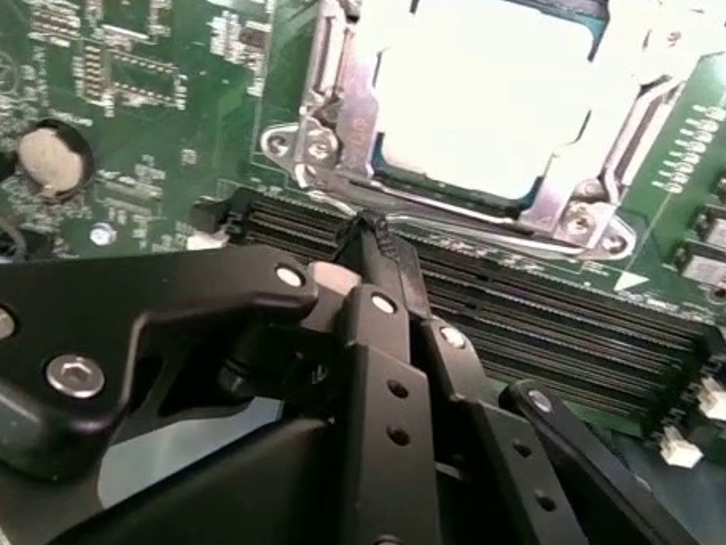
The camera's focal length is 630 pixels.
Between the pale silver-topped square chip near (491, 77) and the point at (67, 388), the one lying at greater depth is the pale silver-topped square chip near (491, 77).
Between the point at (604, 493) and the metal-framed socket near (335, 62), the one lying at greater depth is the metal-framed socket near (335, 62).
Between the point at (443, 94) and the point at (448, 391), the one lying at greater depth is the point at (443, 94).
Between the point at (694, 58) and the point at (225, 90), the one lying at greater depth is the point at (225, 90).
